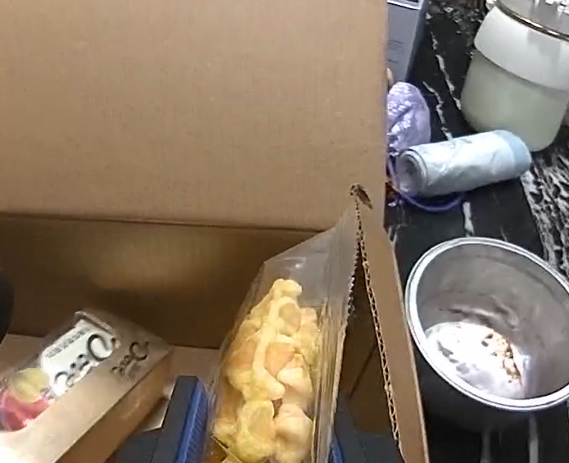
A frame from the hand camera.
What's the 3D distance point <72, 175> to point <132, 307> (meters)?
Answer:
about 0.066 m
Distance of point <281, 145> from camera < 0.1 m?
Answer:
no
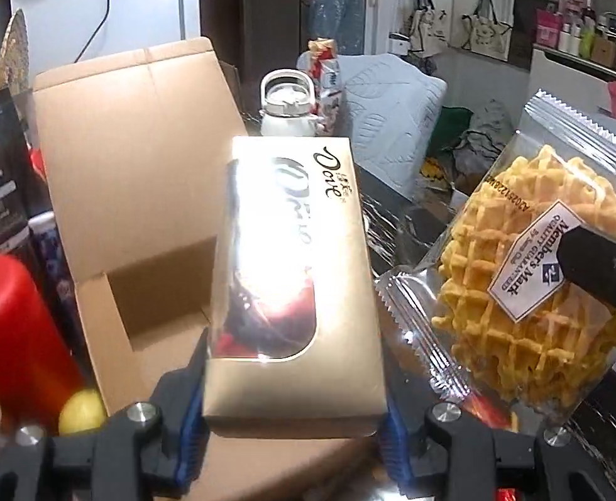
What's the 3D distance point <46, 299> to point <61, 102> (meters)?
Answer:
about 0.216 m
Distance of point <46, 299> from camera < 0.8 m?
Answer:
yes
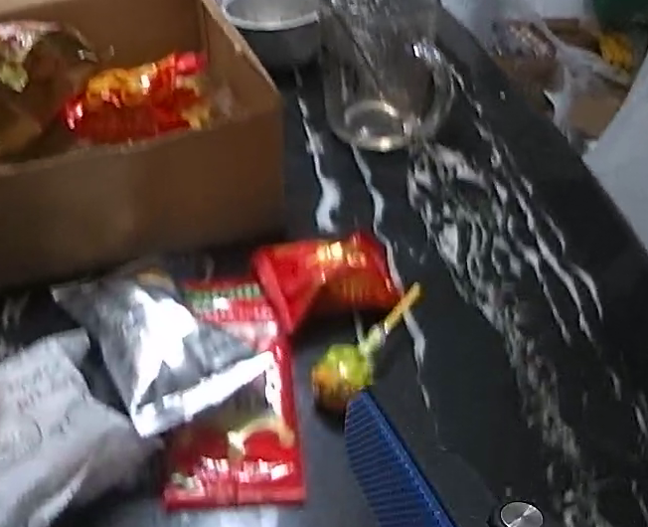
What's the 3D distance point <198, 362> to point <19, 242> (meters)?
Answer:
about 0.135 m
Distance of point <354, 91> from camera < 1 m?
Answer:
yes
